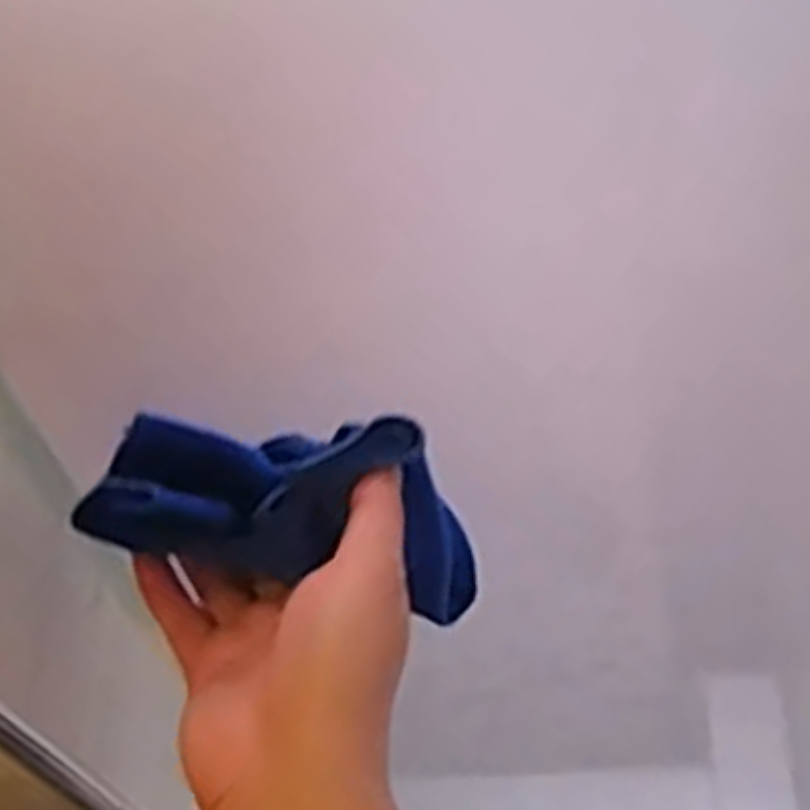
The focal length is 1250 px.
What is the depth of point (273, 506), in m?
0.470
